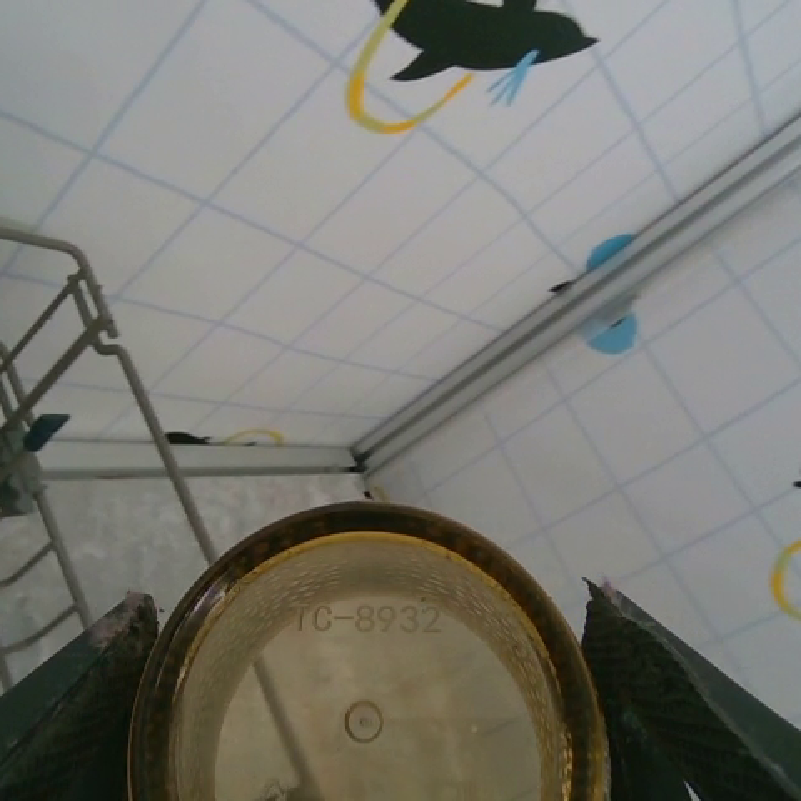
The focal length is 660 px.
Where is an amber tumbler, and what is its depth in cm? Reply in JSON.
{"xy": [366, 651], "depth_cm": 9.0}
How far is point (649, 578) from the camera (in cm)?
56.0
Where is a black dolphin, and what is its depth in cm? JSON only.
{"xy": [466, 34], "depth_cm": 29.8}
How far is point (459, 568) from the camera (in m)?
0.10
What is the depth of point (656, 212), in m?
0.54
